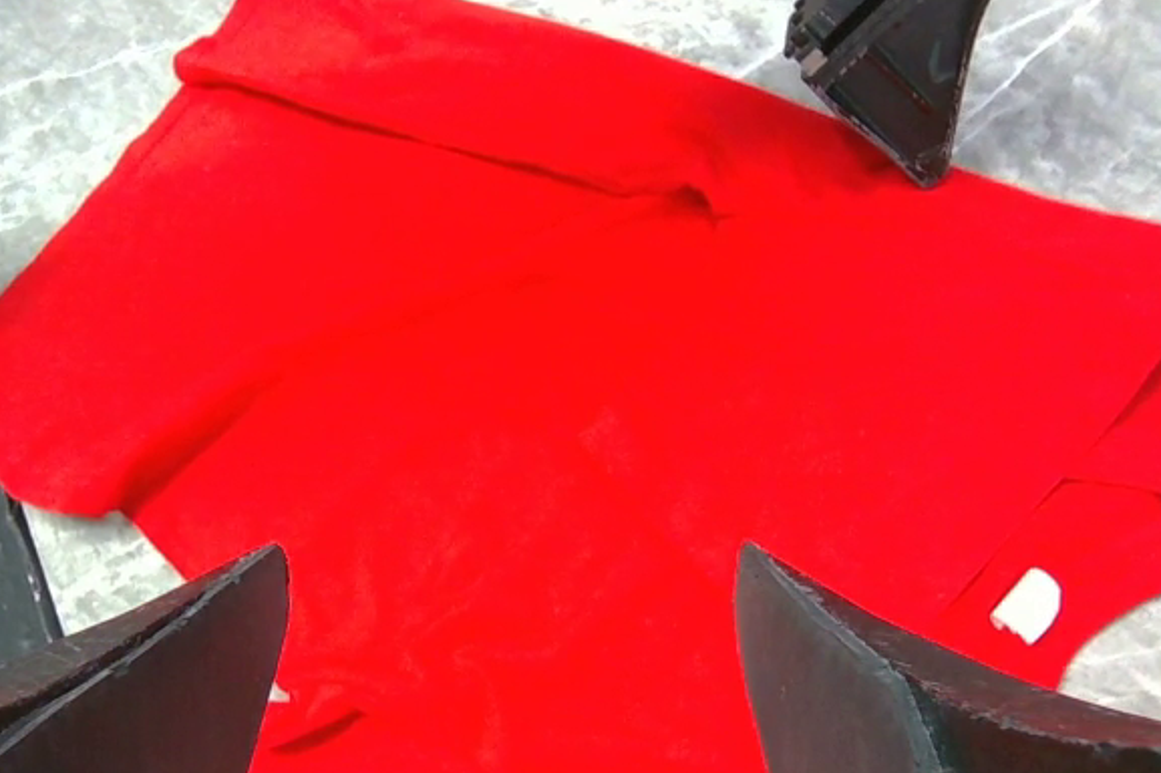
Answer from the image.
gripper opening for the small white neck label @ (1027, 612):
0.026 m
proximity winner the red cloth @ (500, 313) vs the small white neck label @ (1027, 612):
The small white neck label
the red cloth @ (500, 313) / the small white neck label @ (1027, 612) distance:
0.269 m
